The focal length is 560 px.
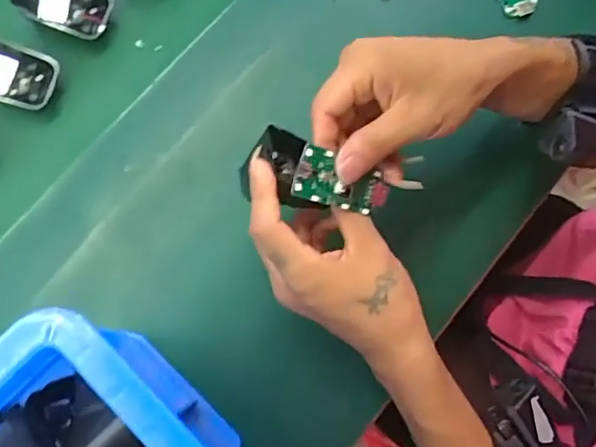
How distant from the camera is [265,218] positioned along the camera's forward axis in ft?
1.074

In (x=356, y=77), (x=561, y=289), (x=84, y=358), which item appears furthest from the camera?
(x=561, y=289)

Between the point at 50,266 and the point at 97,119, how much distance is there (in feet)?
0.441

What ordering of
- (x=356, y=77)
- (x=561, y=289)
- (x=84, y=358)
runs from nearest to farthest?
(x=84, y=358), (x=356, y=77), (x=561, y=289)

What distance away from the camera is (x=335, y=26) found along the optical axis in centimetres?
47.0

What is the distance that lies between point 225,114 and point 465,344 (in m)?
0.313

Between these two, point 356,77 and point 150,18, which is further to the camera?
point 150,18

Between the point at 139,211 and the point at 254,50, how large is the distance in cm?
15.8

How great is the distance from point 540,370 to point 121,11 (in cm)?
46.5

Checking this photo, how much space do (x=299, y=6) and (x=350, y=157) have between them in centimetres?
19.2

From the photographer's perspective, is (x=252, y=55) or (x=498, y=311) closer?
(x=252, y=55)

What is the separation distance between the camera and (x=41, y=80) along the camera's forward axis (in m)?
0.442

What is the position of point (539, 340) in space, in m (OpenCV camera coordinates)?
(0.211, 0.102, 0.491)

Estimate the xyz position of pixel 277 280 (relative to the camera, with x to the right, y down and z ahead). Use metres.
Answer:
(-0.012, 0.034, 0.336)

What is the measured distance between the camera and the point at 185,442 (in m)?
0.268

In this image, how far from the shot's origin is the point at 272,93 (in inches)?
17.92

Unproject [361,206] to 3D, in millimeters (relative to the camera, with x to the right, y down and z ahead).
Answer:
(40, -11, 357)

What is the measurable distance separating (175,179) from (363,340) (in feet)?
0.666

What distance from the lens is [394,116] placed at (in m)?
0.332

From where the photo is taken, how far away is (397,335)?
339 millimetres

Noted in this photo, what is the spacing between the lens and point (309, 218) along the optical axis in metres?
0.392

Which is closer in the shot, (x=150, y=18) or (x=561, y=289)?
(x=150, y=18)

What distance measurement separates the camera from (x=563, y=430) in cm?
46.4
